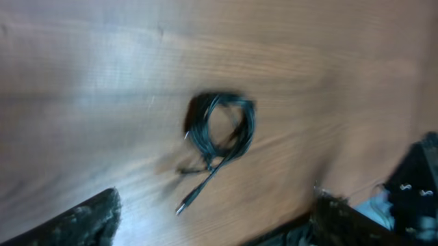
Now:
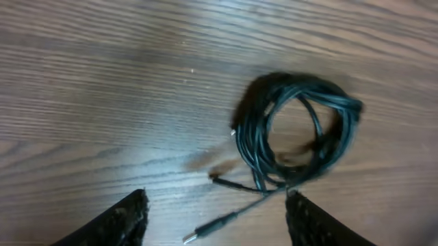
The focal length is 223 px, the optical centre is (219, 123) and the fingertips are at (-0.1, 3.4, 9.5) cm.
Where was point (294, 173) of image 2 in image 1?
[227, 154]
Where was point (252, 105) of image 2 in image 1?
[196, 114]
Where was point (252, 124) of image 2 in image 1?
[198, 126]
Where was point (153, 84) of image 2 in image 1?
[128, 113]
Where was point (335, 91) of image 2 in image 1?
[238, 97]
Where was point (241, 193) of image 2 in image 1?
[200, 178]
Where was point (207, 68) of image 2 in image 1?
[162, 94]
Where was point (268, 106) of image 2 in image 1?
[205, 113]
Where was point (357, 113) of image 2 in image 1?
[252, 109]
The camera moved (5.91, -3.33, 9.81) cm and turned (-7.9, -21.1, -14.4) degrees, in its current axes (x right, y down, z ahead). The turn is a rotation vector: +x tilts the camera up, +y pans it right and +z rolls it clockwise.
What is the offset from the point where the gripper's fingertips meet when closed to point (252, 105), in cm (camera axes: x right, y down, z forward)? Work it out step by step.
In image 1: (196, 114)
Lens distortion: small
Without the rotation = (196, 114) rotated by (7.9, 21.1, 14.4) degrees = (286, 87)
Parallax in x = 286 - 252 = 34 px
Pixels from centre = 286 - 219 = 67 px
Depth = (focal length * move right - pixels from centre * move ahead) / parallax = (223 * 5.91 - 67 * 9.81) / 34 = (1317.93 - 657.27) / 34 = 660.66 / 34 = 19.4 cm
Right of the camera = (x - centre x) * depth / focal length = (252 - 219) * 19.4 / 223 = 2.9 cm
Down from the camera = (y - centre y) * depth / focal length = (105 - 123) * 19.4 / 223 = -1.6 cm
From the fingertips = (right, down, depth) - fingertips = (2.9, -1.6, 19.4) - (-0.1, 3.4, 9.5) = (3.0, -5.0, 9.9) cm
Would the fingertips close on that exact spot? no
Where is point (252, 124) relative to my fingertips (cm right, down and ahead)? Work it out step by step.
In image 1: (198, 126)
Lens distortion: small
Without the rotation = (198, 126) rotated by (7.9, 21.1, 14.4) degrees = (285, 100)
Parallax in x = 285 - 252 = 33 px
Pixels from centre = 285 - 219 = 66 px
Depth = (focal length * move right - pixels from centre * move ahead) / parallax = (223 * 5.91 - 66 * 9.81) / 33 = (1317.93 - 647.46) / 33 = 670.47 / 33 = 20.3 cm
Right of the camera = (x - centre x) * depth / focal length = (252 - 219) * 20.3 / 223 = 3.0 cm
Down from the camera = (y - centre y) * depth / focal length = (124 - 123) * 20.3 / 223 = 0.1 cm
From the fingertips = (right, down, depth) - fingertips = (3.0, 0.1, 20.3) - (-0.1, 3.4, 9.5) = (3.1, -3.3, 10.8) cm
Would the fingertips close on that exact spot? no
